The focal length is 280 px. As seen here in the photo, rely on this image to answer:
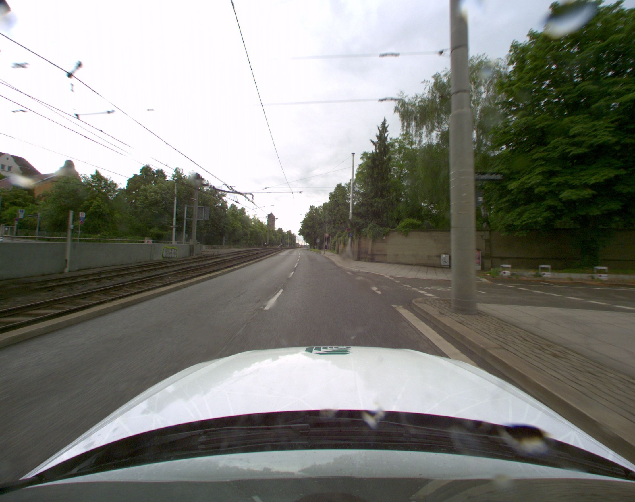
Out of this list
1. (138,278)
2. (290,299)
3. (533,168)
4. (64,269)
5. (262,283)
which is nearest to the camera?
(290,299)

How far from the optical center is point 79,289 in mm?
9947

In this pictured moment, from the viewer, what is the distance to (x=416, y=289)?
30.3ft

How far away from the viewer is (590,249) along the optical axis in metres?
15.5

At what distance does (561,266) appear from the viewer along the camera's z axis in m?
18.6

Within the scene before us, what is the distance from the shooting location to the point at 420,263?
72.6 feet

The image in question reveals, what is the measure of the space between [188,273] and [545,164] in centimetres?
1992

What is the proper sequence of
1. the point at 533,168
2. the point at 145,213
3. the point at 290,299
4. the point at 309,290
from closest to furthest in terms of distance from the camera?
the point at 290,299 < the point at 309,290 < the point at 533,168 < the point at 145,213

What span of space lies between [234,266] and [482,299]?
15.3m

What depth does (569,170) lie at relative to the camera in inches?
544

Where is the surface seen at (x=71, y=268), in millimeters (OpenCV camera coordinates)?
(-12030, 821, 14012)

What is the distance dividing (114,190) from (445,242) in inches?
1828

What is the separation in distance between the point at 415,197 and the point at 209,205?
43522 mm

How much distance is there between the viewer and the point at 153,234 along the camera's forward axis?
5009 centimetres

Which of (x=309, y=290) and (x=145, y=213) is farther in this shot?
(x=145, y=213)

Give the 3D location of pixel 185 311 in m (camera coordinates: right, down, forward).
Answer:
(-3.06, 1.37, 6.59)

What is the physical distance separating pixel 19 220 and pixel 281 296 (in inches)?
2079

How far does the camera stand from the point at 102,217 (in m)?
41.6

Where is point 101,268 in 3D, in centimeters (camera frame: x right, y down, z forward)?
(-1161, 90, 1535)

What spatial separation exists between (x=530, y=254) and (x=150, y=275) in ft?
77.7

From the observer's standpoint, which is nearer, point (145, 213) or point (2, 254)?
point (2, 254)

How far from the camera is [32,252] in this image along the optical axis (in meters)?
12.1

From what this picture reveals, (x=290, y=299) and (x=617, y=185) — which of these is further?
(x=617, y=185)
